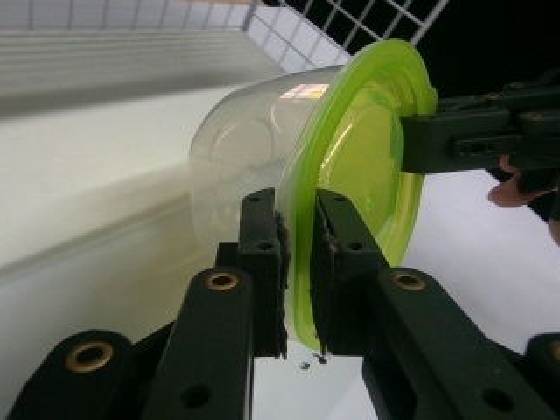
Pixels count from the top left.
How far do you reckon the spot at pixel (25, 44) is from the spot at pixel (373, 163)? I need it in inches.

8.8

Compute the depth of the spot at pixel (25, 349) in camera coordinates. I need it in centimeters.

13.9

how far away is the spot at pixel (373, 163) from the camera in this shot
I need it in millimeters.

154

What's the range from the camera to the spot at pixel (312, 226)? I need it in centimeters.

10.1

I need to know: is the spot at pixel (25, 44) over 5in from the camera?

Yep.

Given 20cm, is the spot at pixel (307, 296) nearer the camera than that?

Yep.

